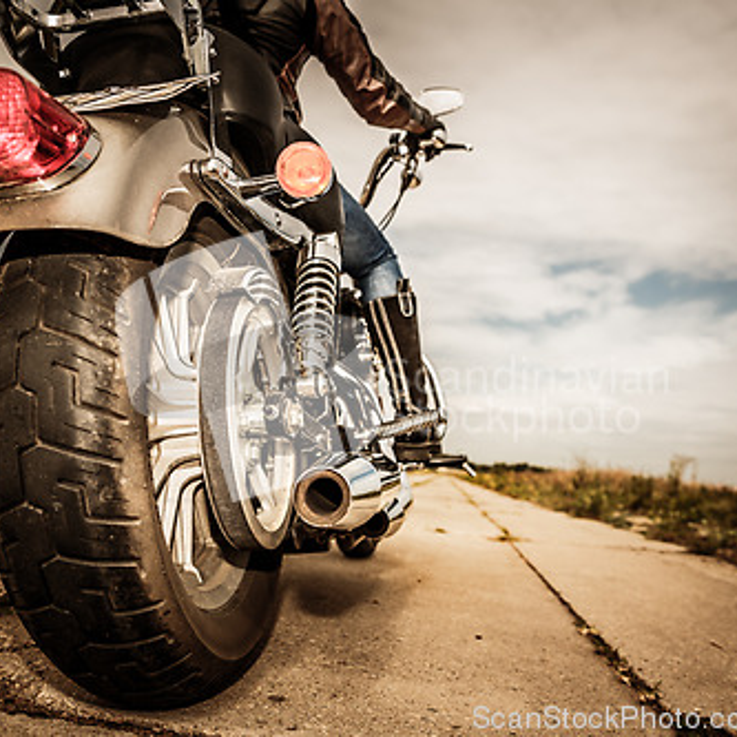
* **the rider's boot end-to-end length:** 39.5 cm
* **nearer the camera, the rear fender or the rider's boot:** The rear fender
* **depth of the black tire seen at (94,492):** 59.6 cm
